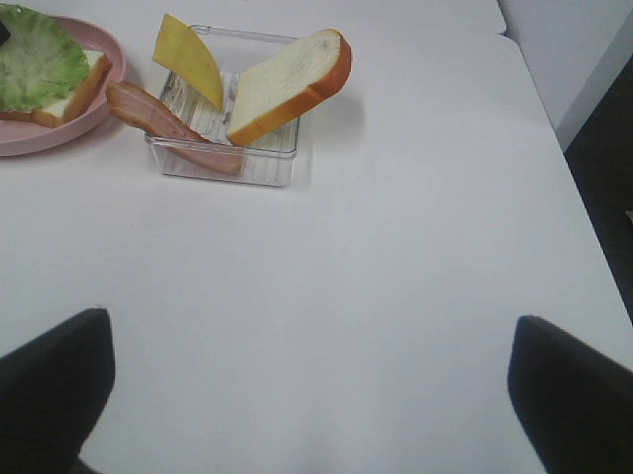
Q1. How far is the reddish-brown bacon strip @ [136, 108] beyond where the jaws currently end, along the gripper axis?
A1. 32.3 cm from the fingertips.

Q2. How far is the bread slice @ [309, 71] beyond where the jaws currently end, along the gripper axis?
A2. 36.1 cm from the fingertips.

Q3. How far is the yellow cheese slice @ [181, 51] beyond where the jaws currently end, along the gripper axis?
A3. 41.9 cm from the fingertips.

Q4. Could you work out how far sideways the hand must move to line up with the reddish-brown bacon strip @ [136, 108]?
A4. Maybe 14.3 cm left.

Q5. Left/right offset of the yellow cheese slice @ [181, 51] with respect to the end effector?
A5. 12.4 cm left or so.

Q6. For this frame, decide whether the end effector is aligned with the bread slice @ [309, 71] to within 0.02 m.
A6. Nope.

